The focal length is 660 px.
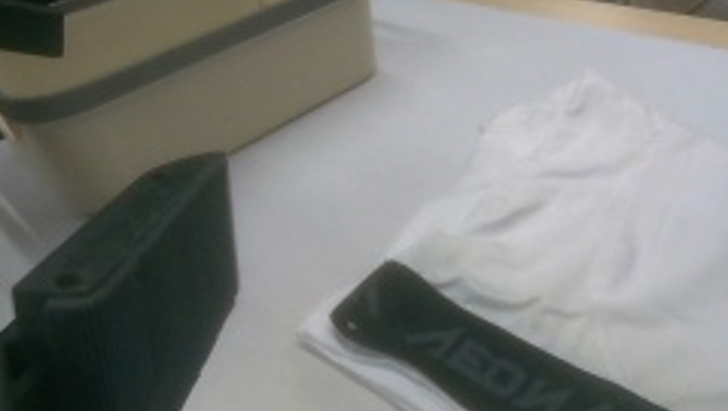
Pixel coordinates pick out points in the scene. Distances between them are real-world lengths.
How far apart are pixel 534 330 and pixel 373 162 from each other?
174mm

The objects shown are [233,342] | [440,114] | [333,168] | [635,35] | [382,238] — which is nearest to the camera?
[233,342]

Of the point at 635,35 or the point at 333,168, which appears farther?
the point at 635,35

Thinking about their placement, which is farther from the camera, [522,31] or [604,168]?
[522,31]

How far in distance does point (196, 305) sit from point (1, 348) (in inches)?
0.98

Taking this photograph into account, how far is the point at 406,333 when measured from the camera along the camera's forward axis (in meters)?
0.273

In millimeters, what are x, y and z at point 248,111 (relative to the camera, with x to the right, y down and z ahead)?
(-77, -64, 450)

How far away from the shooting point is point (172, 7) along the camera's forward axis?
57.5 centimetres

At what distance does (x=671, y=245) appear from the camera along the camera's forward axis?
306 millimetres

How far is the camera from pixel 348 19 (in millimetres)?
477

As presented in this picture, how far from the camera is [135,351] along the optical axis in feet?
0.243

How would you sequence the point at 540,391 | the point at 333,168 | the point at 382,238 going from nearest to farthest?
the point at 540,391 < the point at 382,238 < the point at 333,168

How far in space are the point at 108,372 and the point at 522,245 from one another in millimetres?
275

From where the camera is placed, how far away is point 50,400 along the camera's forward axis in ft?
0.228

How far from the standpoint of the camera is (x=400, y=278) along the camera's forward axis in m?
0.290

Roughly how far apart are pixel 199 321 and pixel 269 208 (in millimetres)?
307

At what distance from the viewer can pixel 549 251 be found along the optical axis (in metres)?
0.317

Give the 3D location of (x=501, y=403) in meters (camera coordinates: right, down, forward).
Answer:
(0.050, 0.072, 0.244)

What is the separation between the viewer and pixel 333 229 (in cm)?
36.8

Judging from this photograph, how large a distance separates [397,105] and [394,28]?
0.149 metres

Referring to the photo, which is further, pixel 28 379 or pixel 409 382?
pixel 409 382

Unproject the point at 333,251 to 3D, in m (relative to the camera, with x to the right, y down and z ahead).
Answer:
(-0.015, 0.023, 0.353)

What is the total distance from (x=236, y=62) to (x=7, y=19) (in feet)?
0.456
